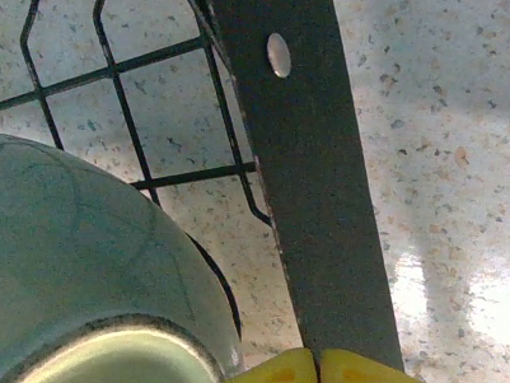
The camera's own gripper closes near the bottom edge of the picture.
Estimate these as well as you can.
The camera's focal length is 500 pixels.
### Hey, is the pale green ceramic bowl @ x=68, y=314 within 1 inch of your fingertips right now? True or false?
False

